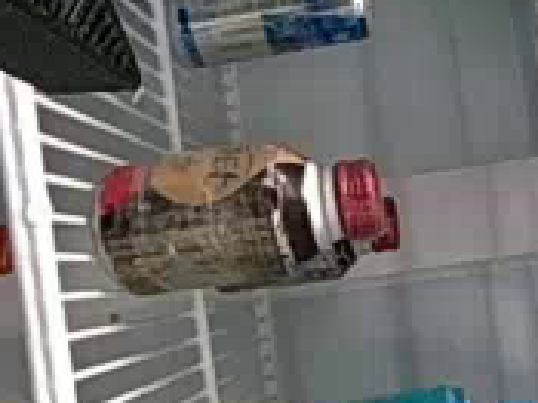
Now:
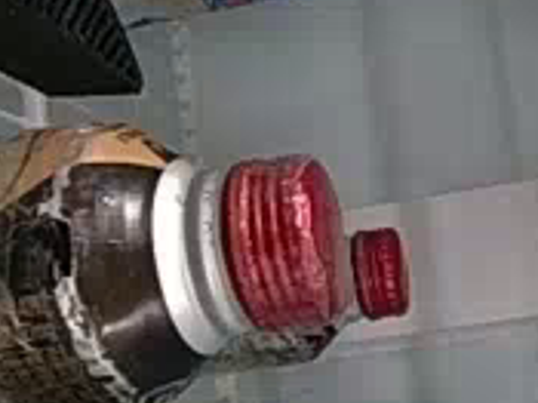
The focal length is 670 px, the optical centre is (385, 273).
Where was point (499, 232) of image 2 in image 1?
[456, 201]
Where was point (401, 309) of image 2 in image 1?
[395, 246]
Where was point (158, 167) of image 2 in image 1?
[303, 164]
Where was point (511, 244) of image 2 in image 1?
[464, 210]
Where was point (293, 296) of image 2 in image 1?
[366, 222]
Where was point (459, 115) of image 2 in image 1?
[429, 118]
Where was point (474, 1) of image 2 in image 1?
[440, 37]
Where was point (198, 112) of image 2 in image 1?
[238, 111]
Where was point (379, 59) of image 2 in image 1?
[372, 77]
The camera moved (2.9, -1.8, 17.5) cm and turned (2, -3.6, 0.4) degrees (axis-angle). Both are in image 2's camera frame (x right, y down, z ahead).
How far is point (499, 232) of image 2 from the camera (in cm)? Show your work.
In image 1: (456, 201)
Lens distortion: small
With the camera's turn undone = (456, 201) rotated by (-2, 3.6, -0.4) degrees = (498, 223)
Shift in y = 223 − 232 = -9 px, too small to triangulate
Depth ≈ 40.5 cm
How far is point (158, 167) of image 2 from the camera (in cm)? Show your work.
In image 1: (303, 164)
Lens distortion: small
With the camera's turn undone = (303, 164) rotated by (-2, 3.6, -0.4) degrees = (345, 189)
Shift in x = 345 − 158 = 187 px
Pixels from centre = 345 − 385 = -40 px
Depth = (focal length × move right − pixels from centre × move ahead) ÷ shift = (670 × 2.9 − (-40) × 17.5) ÷ 187 = (1943 − (-700)) ÷ 187 = 2643 ÷ 187 = 14.1 cm
